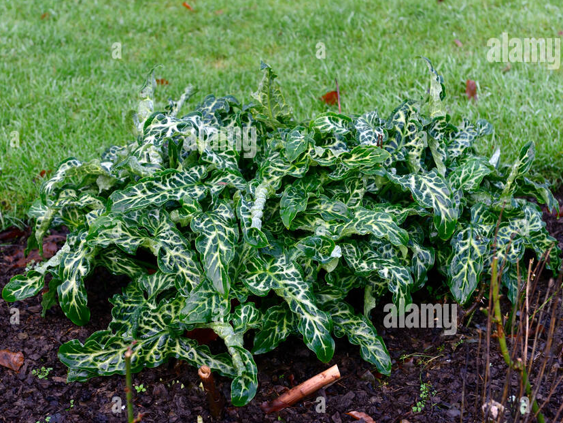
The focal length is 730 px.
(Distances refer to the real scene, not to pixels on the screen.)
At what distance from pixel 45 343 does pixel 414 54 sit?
10.8 ft

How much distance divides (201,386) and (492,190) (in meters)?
1.40

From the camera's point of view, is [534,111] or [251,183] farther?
[534,111]

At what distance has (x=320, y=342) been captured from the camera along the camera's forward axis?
7.58 feet

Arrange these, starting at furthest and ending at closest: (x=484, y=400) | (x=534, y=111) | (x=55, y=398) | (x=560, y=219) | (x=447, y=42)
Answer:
(x=447, y=42) → (x=534, y=111) → (x=560, y=219) → (x=55, y=398) → (x=484, y=400)

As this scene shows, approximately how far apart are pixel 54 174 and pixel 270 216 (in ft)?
2.76

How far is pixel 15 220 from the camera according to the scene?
337 centimetres

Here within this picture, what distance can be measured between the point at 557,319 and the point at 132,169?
161 cm

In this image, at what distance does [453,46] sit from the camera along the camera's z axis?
16.6 ft

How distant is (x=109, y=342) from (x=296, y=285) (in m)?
0.66

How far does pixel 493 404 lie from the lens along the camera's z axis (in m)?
2.40

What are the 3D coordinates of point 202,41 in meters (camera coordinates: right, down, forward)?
(-0.57, -1.22, 5.15)

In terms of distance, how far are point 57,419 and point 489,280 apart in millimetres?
1603

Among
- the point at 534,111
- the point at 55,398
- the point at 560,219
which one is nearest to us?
the point at 55,398

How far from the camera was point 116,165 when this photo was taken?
269cm

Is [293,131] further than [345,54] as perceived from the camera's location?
No

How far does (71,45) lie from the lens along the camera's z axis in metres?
5.08

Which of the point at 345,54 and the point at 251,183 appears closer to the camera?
the point at 251,183

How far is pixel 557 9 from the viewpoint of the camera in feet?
18.3

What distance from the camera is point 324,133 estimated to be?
270cm

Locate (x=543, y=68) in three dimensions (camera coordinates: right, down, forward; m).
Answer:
(1.68, -0.92, 4.79)

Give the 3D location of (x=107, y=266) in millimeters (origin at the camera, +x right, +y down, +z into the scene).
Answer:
(-646, 205, 2669)

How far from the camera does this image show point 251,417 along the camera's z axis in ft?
7.79
